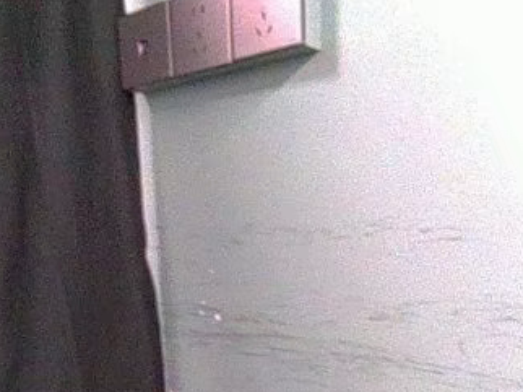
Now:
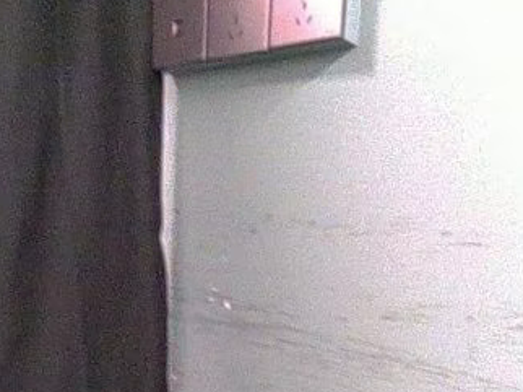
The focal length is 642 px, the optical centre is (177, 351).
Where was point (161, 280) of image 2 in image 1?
[150, 298]
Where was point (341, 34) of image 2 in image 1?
[303, 41]
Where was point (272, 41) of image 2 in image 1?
[235, 53]
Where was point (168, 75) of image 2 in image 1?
[138, 94]
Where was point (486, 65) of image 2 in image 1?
[448, 60]
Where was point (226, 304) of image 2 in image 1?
[216, 317]
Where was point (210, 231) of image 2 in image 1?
[194, 245]
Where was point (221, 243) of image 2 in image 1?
[206, 256]
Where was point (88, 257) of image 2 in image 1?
[76, 282]
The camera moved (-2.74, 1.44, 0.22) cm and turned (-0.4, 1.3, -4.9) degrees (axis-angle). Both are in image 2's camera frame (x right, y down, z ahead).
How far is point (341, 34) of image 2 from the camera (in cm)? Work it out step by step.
In image 1: (303, 41)
Lens distortion: small
Without the rotation = (303, 41) rotated by (0.4, -1.3, 4.9) degrees = (314, 48)
Disparity in x = 314 − 341 = -27 px
Pixels from centre = 314 − 177 = 137 px
Depth = (focal length × move right − pixels from centre × move ahead) / disparity = (642 × (-2.74) − 137 × 0.22) / (-27) = (-1759.08 − 30.14) / (-27) = -1789.22 / (-27) = 66.3 cm
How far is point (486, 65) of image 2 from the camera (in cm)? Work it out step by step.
In image 1: (448, 60)
Lens distortion: small
Without the rotation = (448, 60) rotated by (0.4, -1.3, 4.9) degrees = (456, 81)
Disparity in x = 456 − 486 = -30 px
Pixels from centre = 456 − 177 = 279 px
Depth = (focal length × move right − pixels from centre × move ahead) / disparity = (642 × (-2.74) − 279 × 0.22) / (-30) = (-1759.08 − 61.38) / (-30) = -1820.46 / (-30) = 60.7 cm
